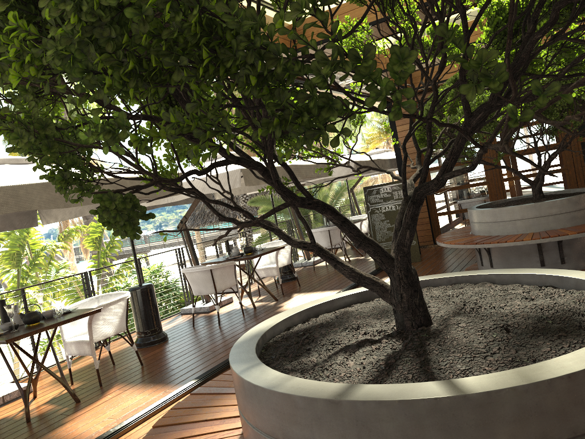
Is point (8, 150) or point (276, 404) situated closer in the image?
point (8, 150)

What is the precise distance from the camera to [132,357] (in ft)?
18.7

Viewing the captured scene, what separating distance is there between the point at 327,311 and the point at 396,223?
75cm

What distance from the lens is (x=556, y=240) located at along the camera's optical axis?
5319 millimetres

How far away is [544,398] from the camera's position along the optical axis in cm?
126

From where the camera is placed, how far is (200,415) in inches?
90.0

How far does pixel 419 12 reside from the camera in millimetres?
4974

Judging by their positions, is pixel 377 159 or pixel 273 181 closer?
pixel 273 181

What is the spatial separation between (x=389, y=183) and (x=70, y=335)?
5687 mm

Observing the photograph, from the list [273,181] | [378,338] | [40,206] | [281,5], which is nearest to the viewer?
[273,181]

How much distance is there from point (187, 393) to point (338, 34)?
3.90m

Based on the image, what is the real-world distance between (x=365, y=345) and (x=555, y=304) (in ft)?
2.43

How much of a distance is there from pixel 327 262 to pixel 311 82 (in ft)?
4.59

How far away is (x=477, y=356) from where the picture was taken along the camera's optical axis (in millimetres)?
1551

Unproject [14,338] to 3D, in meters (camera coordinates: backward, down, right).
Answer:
(-3.99, 1.01, -2.19)

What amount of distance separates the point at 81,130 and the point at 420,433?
1.78 metres

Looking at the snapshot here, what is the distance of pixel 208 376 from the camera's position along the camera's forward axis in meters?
4.42

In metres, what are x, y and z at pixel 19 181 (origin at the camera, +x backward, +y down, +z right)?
(-3.60, -0.20, -1.94)

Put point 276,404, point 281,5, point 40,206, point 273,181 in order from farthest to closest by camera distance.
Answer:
1. point 40,206
2. point 281,5
3. point 273,181
4. point 276,404

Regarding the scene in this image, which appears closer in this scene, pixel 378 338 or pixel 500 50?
pixel 378 338

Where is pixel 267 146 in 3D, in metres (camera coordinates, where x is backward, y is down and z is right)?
(-1.75, -0.22, -0.09)

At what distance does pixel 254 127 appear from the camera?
1.73 m

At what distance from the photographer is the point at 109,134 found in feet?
3.14
